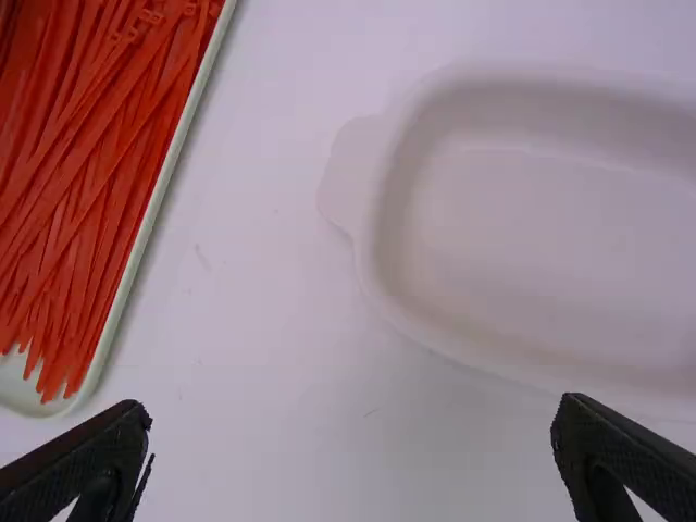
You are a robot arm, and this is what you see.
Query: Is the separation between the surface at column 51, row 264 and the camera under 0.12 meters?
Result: no
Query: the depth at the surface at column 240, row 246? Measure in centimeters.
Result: 25.6 centimeters
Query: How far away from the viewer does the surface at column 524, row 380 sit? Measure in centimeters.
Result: 18.7 centimeters
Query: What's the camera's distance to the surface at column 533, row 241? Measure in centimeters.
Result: 22.7 centimeters
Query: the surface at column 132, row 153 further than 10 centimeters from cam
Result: yes
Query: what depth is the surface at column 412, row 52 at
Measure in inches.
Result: 10.2 inches
